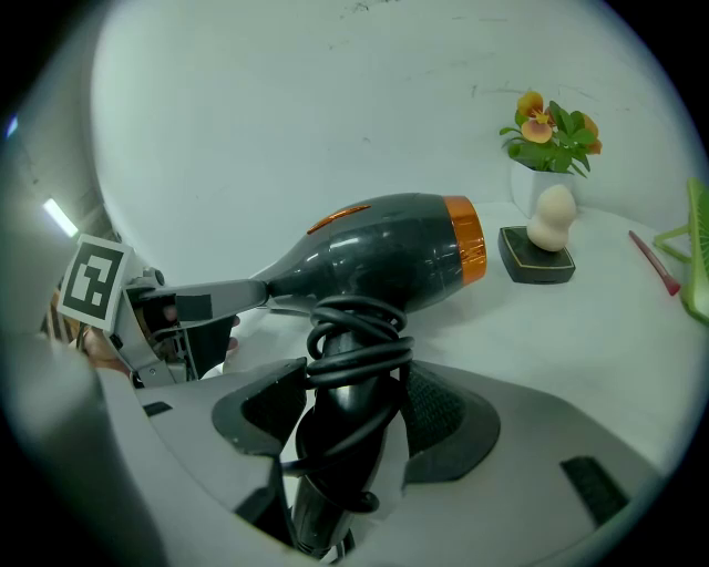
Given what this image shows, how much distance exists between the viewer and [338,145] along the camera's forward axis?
201 millimetres

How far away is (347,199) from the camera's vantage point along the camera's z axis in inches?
10.36

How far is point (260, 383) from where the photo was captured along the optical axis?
6.7 cm

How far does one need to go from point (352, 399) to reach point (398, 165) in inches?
10.46

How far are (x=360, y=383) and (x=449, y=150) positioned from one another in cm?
27.1

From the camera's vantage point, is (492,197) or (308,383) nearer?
(308,383)

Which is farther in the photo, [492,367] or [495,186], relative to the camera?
[495,186]

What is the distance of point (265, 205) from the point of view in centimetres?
30.8

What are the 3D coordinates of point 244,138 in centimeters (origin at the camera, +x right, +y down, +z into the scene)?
(-19.1, -24.4, 20.7)

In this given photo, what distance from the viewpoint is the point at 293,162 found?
23.2 centimetres

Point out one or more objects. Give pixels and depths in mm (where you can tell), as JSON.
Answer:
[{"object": "dryer", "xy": [377, 249], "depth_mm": 103}, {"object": "cord", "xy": [355, 333]}, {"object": "sponge stand", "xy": [537, 254]}]

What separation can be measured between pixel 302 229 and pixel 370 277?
0.279 metres

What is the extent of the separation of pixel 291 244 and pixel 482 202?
0.381 meters

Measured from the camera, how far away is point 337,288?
11.0 cm

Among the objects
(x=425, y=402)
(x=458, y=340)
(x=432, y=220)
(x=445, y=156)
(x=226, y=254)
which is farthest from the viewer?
(x=226, y=254)

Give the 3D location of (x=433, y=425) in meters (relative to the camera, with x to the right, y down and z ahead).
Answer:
(0.042, 0.078, 0.068)

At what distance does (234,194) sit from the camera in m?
0.301

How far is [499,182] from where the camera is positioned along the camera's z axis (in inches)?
6.76
